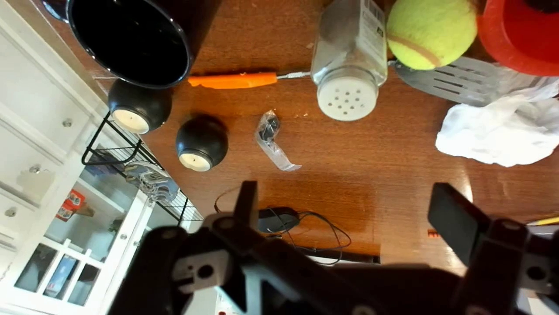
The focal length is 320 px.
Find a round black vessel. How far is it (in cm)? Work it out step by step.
Pixel: (205, 136)
Endpoints: (202, 114), (202, 171)
Size in pixels = 171 - 114 = 57 px
Actual size ≈ 7.5 cm
Depth = focal length · actual size / size in pixels = 320 · 7.5 / 57 = 42.1 cm
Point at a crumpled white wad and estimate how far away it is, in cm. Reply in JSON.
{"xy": [497, 131], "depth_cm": 33.0}
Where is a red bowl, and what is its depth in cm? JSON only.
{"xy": [491, 39], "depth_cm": 22.4}
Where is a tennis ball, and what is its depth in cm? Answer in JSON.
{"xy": [430, 30], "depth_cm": 21.6}
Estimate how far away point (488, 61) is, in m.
0.286
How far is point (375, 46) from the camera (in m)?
0.228
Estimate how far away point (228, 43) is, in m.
0.320
